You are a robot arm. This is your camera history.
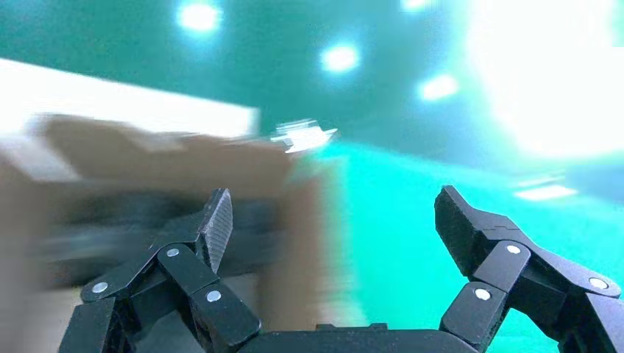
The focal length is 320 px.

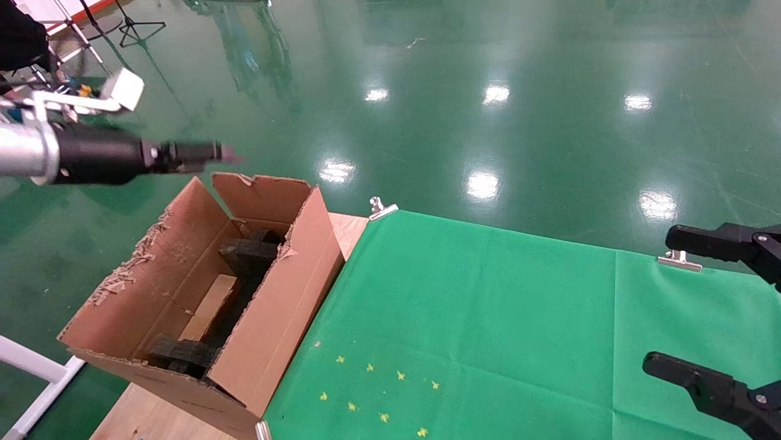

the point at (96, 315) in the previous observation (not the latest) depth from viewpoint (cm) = 8.1
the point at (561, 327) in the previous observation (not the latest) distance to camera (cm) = 9.6
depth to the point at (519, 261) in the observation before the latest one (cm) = 9.8
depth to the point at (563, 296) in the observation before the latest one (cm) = 9.1
